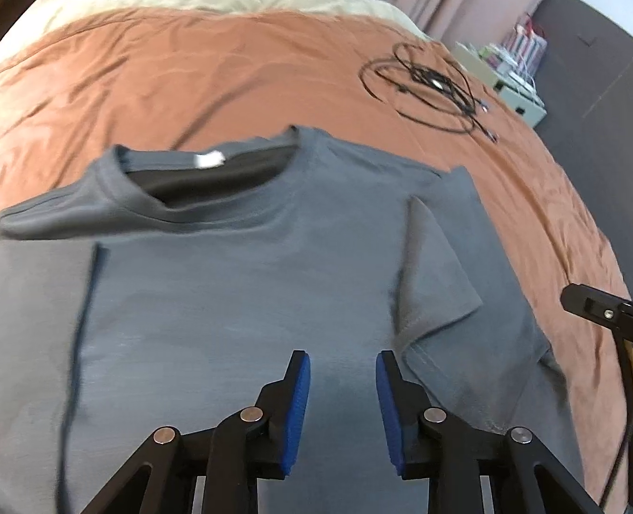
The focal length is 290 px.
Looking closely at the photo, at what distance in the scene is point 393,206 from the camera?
0.816 feet

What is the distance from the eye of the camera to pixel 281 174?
23.3cm

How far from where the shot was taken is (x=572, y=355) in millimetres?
223

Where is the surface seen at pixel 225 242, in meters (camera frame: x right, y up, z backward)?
(-0.064, 0.010, -0.196)

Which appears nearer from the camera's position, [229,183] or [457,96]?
[229,183]

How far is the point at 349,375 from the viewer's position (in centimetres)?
16.8

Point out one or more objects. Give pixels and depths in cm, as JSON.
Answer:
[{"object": "orange bed cover", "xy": [195, 72], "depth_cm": 30.2}, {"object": "grey T-shirt", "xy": [243, 286], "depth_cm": 18.3}]

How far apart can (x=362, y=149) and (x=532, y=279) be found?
0.777ft

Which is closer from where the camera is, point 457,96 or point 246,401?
point 246,401

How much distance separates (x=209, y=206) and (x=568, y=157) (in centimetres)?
151.8

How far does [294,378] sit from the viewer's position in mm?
92

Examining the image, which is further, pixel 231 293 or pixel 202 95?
pixel 202 95

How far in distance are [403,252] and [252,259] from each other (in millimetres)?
117

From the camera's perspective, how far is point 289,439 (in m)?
0.068

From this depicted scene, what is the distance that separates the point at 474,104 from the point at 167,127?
1.707 ft

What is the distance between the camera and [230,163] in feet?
0.736

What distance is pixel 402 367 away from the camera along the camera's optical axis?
17.8cm

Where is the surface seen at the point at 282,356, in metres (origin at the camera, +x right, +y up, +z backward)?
(-0.021, -0.059, -0.166)
